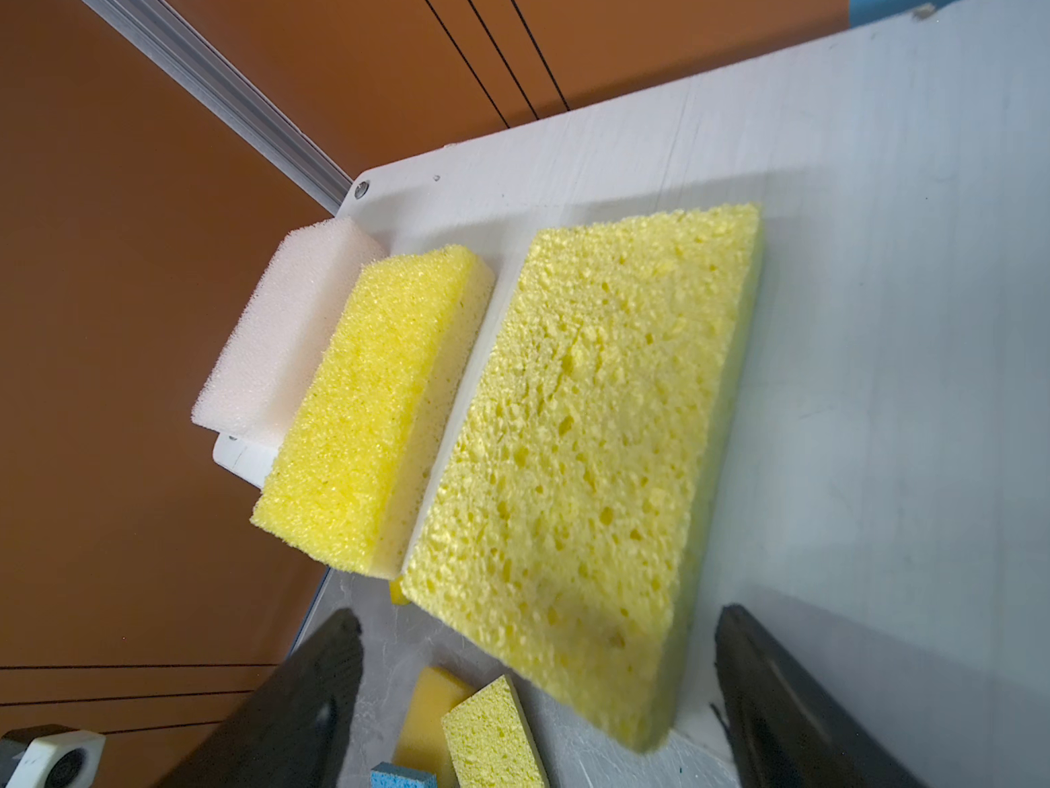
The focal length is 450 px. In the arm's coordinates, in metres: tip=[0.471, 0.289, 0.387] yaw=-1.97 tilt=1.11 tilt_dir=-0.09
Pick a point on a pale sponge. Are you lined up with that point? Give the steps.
Pale sponge: at (554, 559)
Going straight down, the gripper lands at: (558, 633)
Error right in the picture ≈ 0.000 m
Error up in the picture ≈ 0.014 m
Picture right, in the arm's axes = (cos(yaw), sin(yaw)) = (cos(-1.97), sin(-1.97)) = (-0.389, -0.921)
Picture up, in the arm's axes = (-sin(yaw), cos(yaw)) = (0.921, -0.389)
Move = error right × picture right + error up × picture up = 0.000 × (-0.389, -0.921) + 0.014 × (0.921, -0.389) = (0.013, -0.005) m
Goal = tip + move = (0.471, 0.289) + (0.013, -0.005) = (0.484, 0.284) m
Length of the move = √(0.013² + (-0.005)²) = 0.014 m
Lined up (within 0.02 m)? 0.014 < 0.02, so yes
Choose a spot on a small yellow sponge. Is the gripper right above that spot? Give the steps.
Small yellow sponge: at (487, 730)
Going straight down, the gripper lands at: (558, 633)
Error right in the picture ≈ -0.256 m
Error up in the picture ≈ -0.048 m
Picture right, in the arm's axes = (cos(yaw), sin(yaw)) = (cos(-1.97), sin(-1.97)) = (-0.389, -0.921)
Picture up, in the arm's axes = (-sin(yaw), cos(yaw)) = (0.921, -0.389)
Move = error right × picture right + error up × picture up = -0.256 × (-0.389, -0.921) + (-0.048) × (0.921, -0.389) = (0.055, 0.254) m
Goal = tip + move = (0.471, 0.289) + (0.055, 0.254) = (0.526, 0.543) m
Length of the move = √(0.055² + 0.254²) = 0.260 m
Lined up (within 0.02 m)? 0.260 ≥ 0.02, so no
